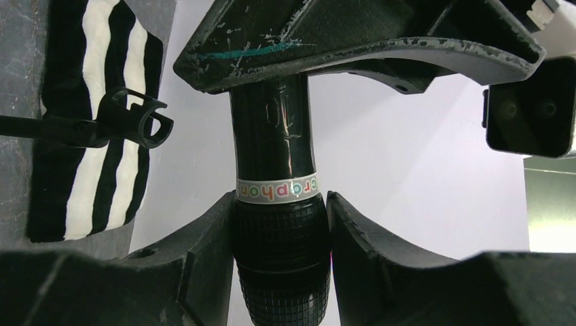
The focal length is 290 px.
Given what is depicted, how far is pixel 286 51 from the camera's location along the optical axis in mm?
101

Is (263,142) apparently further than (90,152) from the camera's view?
No

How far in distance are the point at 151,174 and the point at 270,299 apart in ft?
2.17

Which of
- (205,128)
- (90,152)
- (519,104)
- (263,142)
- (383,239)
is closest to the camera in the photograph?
(383,239)

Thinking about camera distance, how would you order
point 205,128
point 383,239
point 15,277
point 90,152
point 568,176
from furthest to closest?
point 568,176
point 205,128
point 90,152
point 383,239
point 15,277

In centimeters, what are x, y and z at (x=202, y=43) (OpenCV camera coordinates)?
(-2.9, -4.1, 9.9)

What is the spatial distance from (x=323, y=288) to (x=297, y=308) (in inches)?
0.54

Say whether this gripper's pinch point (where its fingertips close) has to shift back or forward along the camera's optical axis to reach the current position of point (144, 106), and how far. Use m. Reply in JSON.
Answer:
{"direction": "forward", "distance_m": 0.077}

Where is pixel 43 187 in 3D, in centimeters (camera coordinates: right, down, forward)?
(-30.7, 3.0, 36.6)

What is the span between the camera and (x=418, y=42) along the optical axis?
96 mm

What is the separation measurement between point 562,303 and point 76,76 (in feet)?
1.60

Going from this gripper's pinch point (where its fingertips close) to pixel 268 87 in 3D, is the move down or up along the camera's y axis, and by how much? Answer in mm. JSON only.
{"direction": "up", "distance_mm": 46}

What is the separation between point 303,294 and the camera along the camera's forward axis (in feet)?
0.38

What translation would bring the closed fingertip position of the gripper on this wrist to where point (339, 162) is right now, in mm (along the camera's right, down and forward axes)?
(131, -20, 574)

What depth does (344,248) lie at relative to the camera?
0.10 metres

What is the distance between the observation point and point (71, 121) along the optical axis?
225 millimetres

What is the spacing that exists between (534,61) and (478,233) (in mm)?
753

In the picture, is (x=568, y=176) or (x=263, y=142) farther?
(x=568, y=176)

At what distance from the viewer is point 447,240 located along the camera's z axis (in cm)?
70.5

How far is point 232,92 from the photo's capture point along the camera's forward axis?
119mm

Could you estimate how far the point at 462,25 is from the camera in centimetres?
10.3

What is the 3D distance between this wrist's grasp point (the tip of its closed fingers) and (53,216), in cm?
37.8

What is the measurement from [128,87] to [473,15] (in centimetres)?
54.9

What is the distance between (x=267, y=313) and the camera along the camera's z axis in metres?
0.12

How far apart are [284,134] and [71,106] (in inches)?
15.31

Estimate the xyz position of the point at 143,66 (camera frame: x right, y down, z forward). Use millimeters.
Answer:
(-275, -187, 561)

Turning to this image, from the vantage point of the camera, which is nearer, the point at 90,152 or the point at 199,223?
the point at 199,223
